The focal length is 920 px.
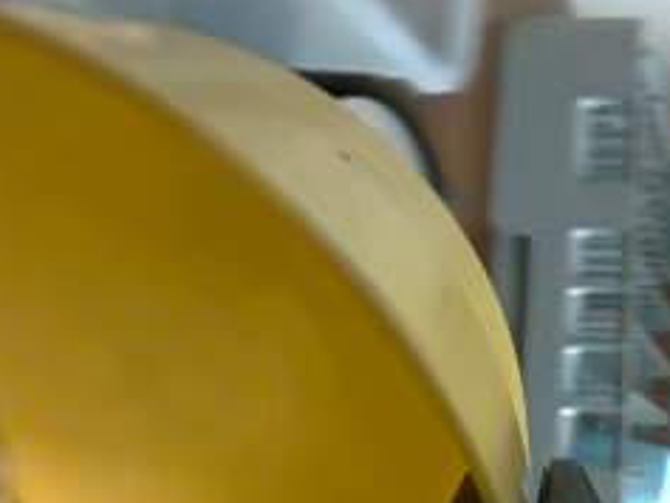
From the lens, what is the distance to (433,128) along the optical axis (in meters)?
0.529

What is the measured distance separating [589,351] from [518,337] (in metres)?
0.050

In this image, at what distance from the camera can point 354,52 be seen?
0.224m

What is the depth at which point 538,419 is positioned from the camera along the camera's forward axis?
0.595 m

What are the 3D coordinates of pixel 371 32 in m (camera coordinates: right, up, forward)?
(0.009, 0.049, 0.206)

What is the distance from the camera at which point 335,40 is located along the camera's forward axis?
0.722 ft

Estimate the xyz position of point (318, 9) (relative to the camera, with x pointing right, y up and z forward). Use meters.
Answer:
(-0.003, 0.053, 0.203)

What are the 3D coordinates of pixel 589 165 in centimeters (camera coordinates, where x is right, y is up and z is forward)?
(17.6, 5.9, 61.7)

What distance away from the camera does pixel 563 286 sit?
24.02 inches

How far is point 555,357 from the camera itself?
0.600m

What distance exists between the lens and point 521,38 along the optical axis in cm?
65.8

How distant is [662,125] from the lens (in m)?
0.842

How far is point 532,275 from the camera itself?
2.028 feet
